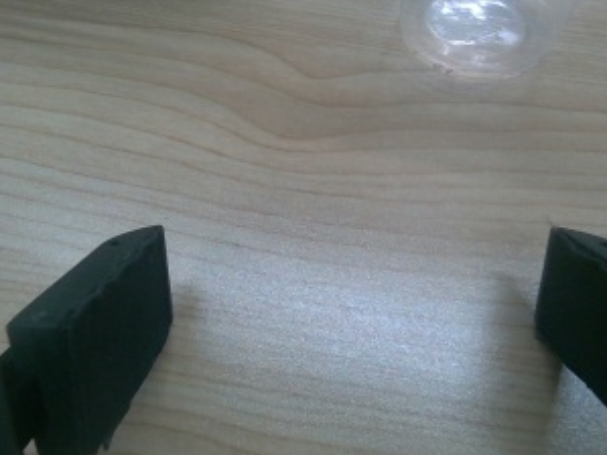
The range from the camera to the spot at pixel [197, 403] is 3.7 in.
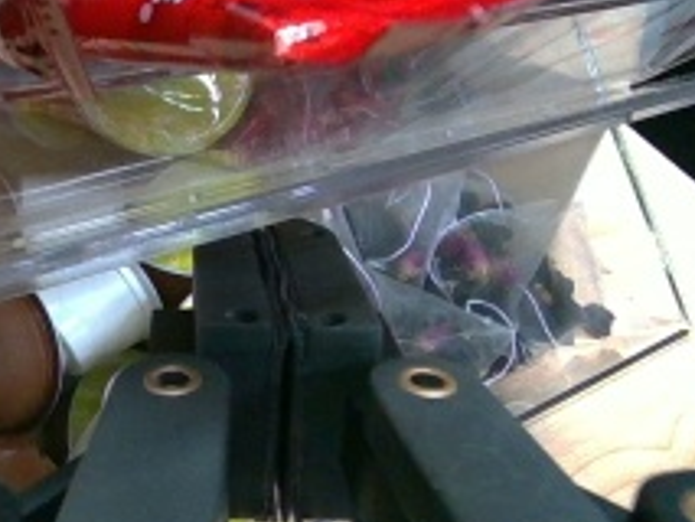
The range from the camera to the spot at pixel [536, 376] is 10.2 in.
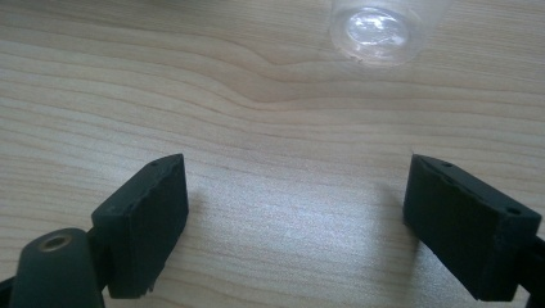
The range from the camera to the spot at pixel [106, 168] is 4.4 in.
